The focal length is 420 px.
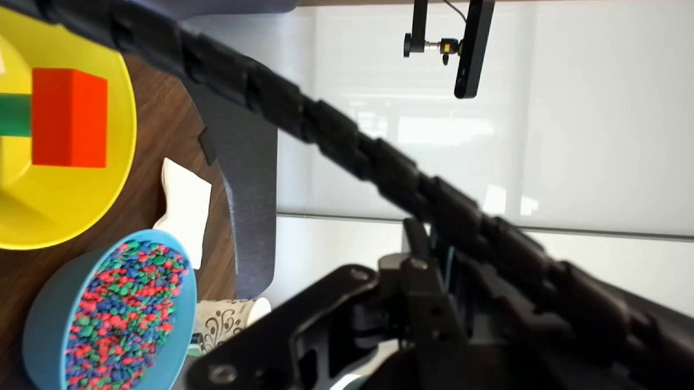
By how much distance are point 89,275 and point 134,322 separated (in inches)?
3.63

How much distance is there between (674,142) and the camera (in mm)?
1690

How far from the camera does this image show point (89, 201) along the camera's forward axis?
321 mm

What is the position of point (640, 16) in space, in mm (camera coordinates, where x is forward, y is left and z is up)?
(1609, -1123, 681)

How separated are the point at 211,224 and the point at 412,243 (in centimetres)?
52.6

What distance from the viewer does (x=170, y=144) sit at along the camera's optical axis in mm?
511

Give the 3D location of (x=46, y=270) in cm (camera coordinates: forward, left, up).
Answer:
(35.0, 24.9, -6.3)

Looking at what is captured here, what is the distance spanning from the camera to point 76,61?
1.054 feet

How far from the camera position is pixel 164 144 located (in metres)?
0.50

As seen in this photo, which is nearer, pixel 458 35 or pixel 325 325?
pixel 325 325

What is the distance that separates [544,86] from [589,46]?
8.45 inches

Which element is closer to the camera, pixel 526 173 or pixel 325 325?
pixel 325 325

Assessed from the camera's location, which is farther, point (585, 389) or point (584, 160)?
point (584, 160)

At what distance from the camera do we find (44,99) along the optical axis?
0.836 ft

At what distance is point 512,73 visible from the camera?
1.71m

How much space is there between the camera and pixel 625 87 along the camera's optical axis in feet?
5.47

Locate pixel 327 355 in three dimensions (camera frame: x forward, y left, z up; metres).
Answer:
(0.105, 0.005, -0.041)

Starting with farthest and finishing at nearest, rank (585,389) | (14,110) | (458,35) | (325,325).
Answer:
(458,35) → (14,110) → (325,325) → (585,389)

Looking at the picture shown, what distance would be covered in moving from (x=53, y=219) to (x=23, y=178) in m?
0.05

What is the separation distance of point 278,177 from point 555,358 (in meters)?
1.85

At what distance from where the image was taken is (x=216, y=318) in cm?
50.0

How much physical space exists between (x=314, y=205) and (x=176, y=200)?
138.4cm

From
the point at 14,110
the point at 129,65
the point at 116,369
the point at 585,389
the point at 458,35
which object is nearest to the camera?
the point at 585,389
